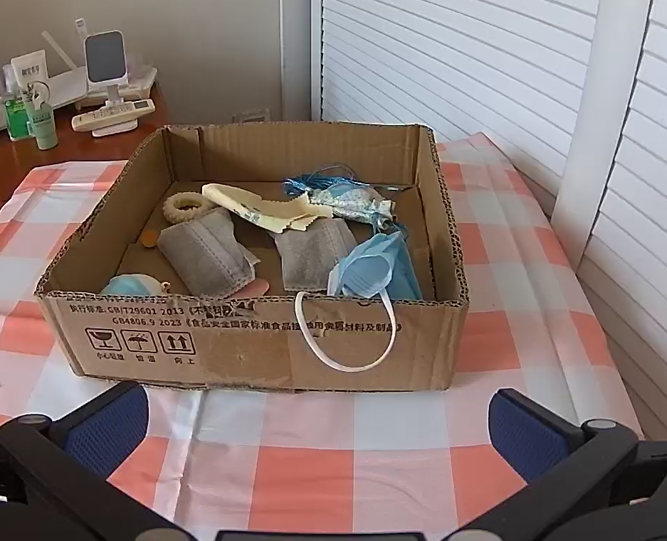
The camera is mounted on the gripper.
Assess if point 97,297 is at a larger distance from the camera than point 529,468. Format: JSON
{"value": true}
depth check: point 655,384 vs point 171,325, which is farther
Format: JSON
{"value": "point 655,384"}
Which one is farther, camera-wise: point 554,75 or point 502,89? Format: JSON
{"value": "point 502,89"}
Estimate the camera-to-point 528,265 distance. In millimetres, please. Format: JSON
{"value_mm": 425}
